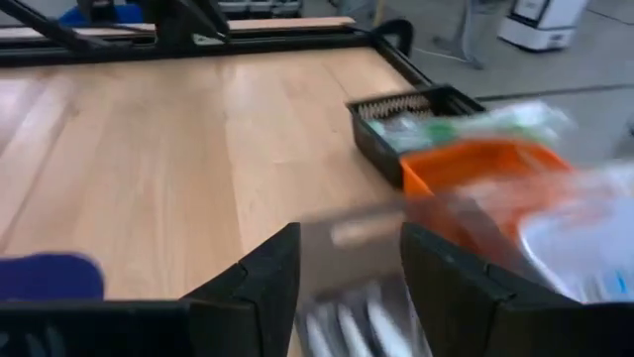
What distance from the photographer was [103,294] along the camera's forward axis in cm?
23.7

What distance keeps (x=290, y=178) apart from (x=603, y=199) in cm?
26.4

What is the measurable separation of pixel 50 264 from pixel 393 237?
0.270 m

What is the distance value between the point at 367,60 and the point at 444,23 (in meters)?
3.526

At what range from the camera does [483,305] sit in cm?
6.1

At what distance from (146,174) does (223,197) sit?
0.091 meters

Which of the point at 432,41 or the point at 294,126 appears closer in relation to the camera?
the point at 294,126

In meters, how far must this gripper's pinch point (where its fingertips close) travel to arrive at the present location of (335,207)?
0.207

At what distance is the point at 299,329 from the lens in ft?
0.701

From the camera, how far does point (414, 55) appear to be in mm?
2839

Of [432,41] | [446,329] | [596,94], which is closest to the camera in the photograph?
[446,329]

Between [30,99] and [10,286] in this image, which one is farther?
[30,99]

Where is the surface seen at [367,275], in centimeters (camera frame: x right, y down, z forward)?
(3.9, 7.5, 25.5)

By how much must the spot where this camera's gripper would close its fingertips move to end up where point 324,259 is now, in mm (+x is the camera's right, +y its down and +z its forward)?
(-6, 36, 112)

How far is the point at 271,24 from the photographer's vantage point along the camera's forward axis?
676 millimetres

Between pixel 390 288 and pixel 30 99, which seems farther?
pixel 30 99

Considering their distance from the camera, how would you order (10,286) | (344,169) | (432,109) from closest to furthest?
(10,286) < (344,169) < (432,109)

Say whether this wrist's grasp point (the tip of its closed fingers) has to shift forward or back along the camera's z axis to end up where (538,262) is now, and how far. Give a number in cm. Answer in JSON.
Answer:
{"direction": "forward", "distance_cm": 6.9}

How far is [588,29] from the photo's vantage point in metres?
3.571

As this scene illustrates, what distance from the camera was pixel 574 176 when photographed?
9.85 inches

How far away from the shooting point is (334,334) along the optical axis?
203 mm

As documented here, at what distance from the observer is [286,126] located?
413 mm

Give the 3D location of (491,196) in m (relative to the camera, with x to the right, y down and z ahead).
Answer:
(0.121, 0.011, 0.222)

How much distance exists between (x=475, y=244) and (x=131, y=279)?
25.8 centimetres

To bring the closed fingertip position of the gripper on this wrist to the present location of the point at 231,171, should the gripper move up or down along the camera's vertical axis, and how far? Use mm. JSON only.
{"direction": "up", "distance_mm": 29}

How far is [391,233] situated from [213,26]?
0.276 metres

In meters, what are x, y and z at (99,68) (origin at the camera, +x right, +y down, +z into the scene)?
(-0.342, -0.174, 0.496)
